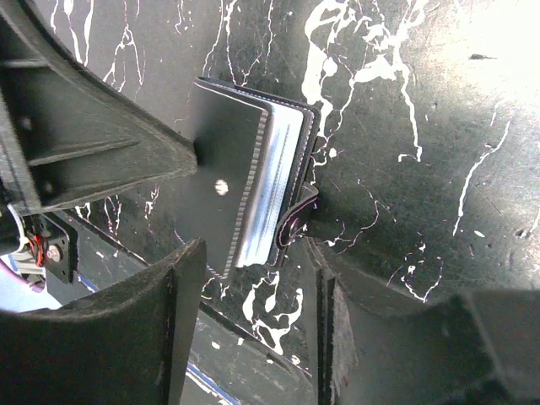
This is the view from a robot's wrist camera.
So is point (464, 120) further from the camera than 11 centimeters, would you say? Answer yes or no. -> Yes.
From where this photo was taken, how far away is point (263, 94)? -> Roughly 18.8 centimeters.
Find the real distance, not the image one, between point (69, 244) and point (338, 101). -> Roughly 30.9 centimeters.
